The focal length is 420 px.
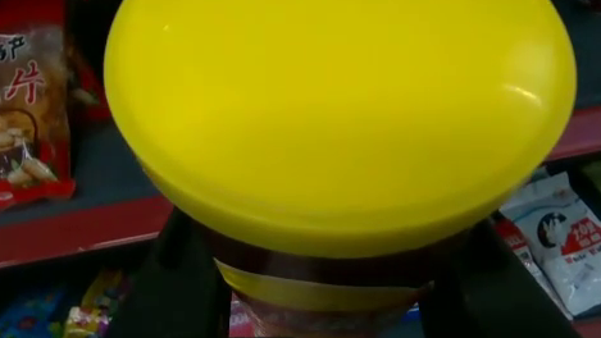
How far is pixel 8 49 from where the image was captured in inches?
16.69

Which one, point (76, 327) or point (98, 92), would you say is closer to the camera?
point (98, 92)

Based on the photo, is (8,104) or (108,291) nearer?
(8,104)

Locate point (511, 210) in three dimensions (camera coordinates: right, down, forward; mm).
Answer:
(364, 71, 729)

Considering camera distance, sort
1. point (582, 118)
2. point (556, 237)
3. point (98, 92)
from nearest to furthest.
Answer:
1. point (582, 118)
2. point (98, 92)
3. point (556, 237)

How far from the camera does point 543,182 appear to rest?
29.56 inches

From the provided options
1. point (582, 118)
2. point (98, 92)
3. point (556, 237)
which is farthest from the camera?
point (556, 237)

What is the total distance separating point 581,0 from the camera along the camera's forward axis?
1.656ft

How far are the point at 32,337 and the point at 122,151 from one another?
0.561m

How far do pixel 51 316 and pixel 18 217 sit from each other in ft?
1.681

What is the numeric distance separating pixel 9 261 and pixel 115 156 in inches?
5.28

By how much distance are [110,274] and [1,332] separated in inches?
8.62

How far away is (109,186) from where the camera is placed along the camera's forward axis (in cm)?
38.2

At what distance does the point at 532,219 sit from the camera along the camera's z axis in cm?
71.1

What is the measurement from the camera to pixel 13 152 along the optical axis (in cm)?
38.1

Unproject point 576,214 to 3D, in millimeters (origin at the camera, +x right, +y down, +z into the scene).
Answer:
(459, 76, 707)

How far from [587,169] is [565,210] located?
0.138m

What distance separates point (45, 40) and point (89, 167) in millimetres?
153

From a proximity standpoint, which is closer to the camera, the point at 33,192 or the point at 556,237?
the point at 33,192

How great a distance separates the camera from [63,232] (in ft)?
1.187

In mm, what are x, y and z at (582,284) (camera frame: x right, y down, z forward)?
(435, 179, 656)

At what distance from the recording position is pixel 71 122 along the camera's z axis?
48.7cm

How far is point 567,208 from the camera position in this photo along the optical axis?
0.715 meters
